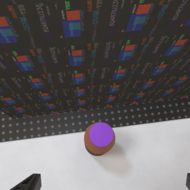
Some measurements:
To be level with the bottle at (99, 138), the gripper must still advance 13.3 cm.
